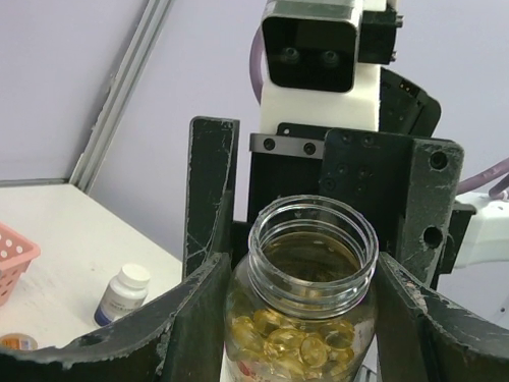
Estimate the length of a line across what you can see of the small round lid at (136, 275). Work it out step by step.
Real size ≈ 3.8 cm
Opposite edges: (120, 271), (149, 280)
Apparent size = √((149 − 120)² + (280 − 271)²) = 30 px
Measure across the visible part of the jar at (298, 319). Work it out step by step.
Real size ≈ 4.3 cm
Opposite edges: (225, 318), (374, 321)
Apparent size = √((374 − 225)² + (321 − 318)²) = 149 px
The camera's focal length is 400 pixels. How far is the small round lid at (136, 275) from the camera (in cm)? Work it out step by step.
Distance from the camera = focal length × real size / apparent size = 400 × 3.8 / 30 = 50.7 cm
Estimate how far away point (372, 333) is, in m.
0.12
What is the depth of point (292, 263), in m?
0.12
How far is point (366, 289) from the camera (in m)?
0.11
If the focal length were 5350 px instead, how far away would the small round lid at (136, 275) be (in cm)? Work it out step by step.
Distance from the camera = focal length × real size / apparent size = 5350 × 3.8 / 30 = 677.7 cm
